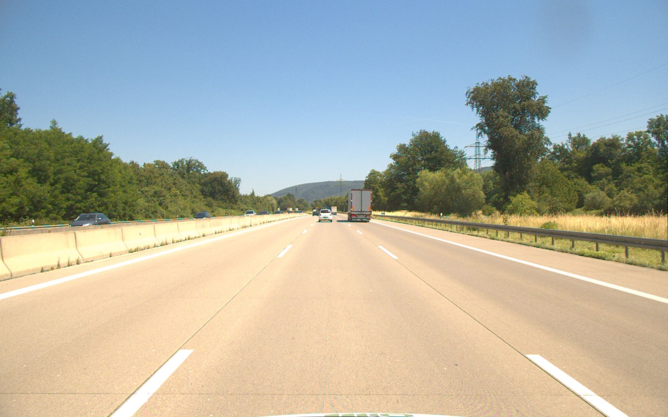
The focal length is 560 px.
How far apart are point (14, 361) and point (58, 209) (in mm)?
61474

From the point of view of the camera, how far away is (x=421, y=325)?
292 inches

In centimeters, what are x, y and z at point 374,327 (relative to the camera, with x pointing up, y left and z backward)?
(-151, -45, -724)

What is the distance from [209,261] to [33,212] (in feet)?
162

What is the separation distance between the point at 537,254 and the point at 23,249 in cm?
1569

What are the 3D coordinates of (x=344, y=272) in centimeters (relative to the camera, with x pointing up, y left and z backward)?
(-157, -12, -1365)

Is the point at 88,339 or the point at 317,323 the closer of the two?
the point at 88,339

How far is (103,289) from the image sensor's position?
1057 centimetres

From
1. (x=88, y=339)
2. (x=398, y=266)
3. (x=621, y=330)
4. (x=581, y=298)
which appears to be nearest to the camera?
(x=88, y=339)

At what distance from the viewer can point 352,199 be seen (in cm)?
6866

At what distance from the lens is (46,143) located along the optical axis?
62.1 m

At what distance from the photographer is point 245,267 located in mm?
14479

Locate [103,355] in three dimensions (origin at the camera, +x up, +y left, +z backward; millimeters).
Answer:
(-1486, 2440, -5814)

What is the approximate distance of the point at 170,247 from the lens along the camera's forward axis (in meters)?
21.3

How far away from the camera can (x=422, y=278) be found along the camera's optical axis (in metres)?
12.5

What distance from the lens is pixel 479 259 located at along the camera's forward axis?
17512mm

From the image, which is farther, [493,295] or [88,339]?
[493,295]

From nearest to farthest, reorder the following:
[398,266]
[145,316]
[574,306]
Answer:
1. [145,316]
2. [574,306]
3. [398,266]

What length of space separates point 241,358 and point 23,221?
191 ft

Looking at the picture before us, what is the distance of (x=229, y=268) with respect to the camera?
1421 centimetres

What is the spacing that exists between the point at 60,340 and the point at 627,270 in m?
13.5

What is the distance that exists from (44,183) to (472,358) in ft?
205

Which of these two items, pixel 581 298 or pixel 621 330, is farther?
pixel 581 298
